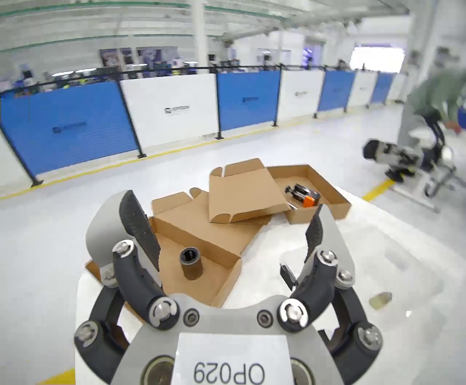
What's the real length of the dark cylinder bearing, longest dimension (cm)?

8.1

teleop here, will the dark cylinder bearing fit between the pads at 6.4 centimetres open? Write 1 for yes and 0 for no.

1

If I'm looking through this camera, how far away is the dark cylinder bearing (cm)?

43.9

